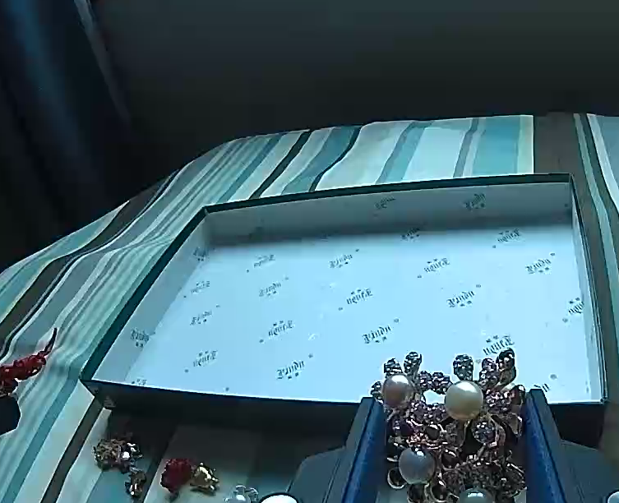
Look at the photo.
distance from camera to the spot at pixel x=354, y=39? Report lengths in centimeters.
81.7 centimeters
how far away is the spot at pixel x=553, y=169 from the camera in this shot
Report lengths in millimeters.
441 millimeters
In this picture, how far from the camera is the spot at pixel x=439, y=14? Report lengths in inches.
29.0 inches
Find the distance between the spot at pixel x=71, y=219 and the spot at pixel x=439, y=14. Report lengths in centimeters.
80.4 centimeters
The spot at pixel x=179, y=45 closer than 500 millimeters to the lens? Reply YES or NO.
NO
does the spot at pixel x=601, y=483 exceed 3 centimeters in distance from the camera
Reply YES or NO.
YES
